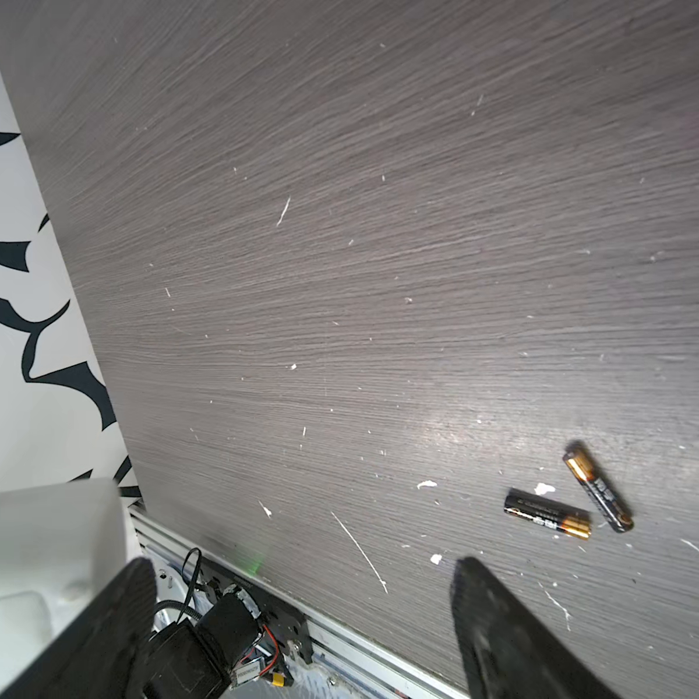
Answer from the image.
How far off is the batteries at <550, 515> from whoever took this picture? 229 millimeters
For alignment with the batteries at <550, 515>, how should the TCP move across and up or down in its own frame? right 145 millimeters and down 95 millimeters
